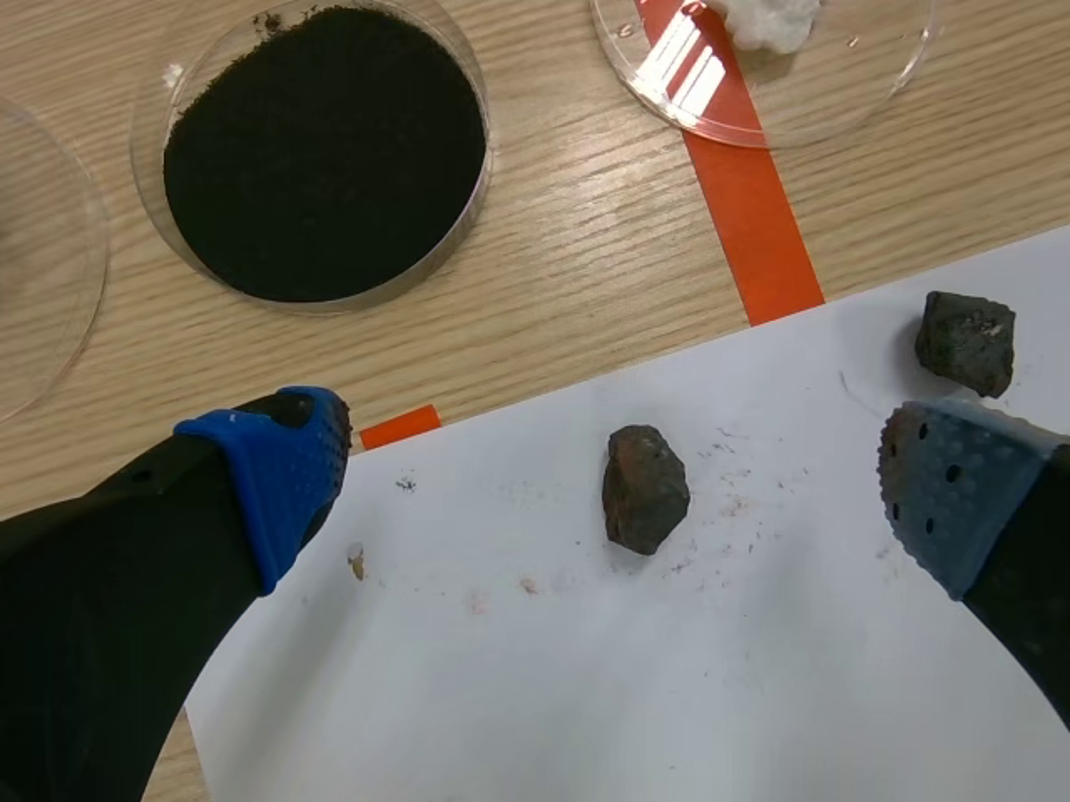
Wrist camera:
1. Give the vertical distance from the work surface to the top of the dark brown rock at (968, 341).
It reaches 0.7 inches.
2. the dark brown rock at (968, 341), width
About 0.8 inches across.
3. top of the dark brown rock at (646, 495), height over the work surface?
It reaches 0.9 inches.
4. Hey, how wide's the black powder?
Best guess: 3.2 inches.
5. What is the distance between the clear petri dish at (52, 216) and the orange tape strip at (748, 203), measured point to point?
I get 7.0 inches.
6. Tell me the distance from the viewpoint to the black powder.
Roughly 6.4 inches.
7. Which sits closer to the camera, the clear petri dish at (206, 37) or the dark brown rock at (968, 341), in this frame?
The dark brown rock, by the look of it.
